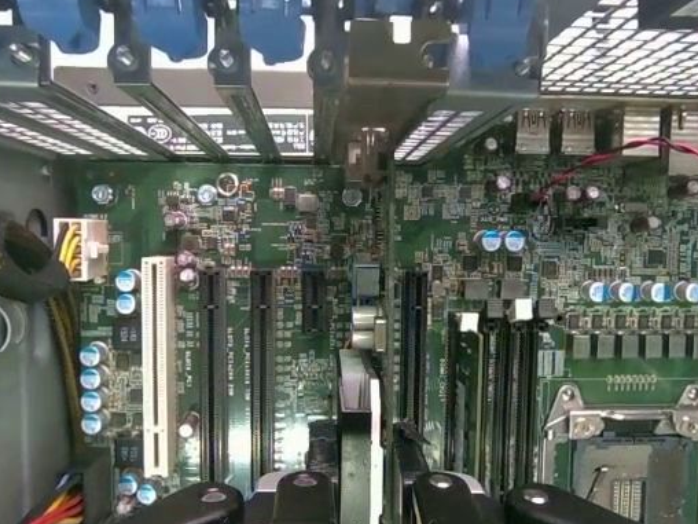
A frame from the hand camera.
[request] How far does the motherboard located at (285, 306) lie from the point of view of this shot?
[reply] 22.1 centimetres
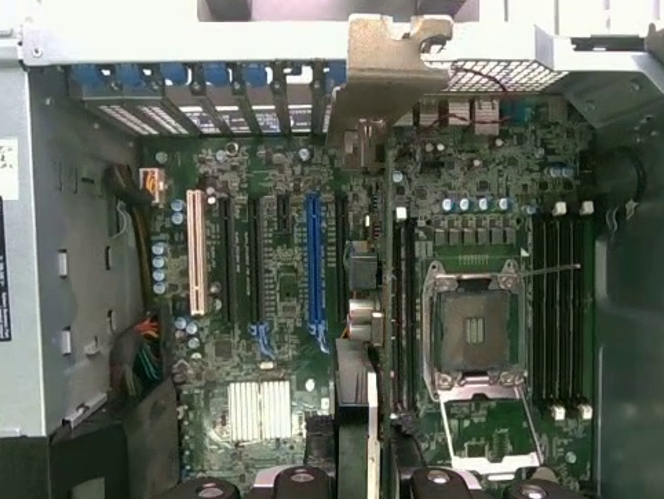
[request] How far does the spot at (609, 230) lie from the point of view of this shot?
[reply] 38.3 centimetres
